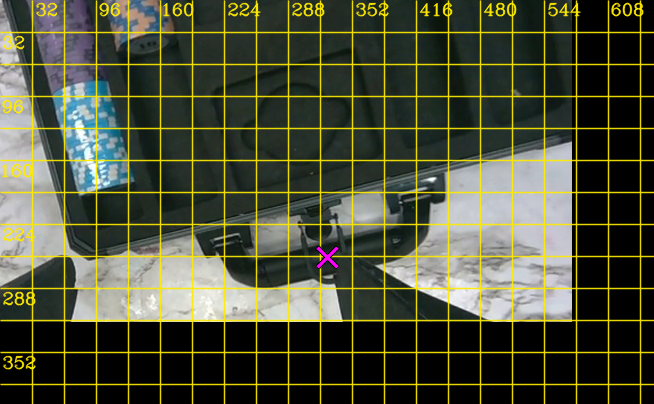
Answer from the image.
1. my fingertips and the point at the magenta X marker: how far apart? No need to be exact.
Approximately 18 cm
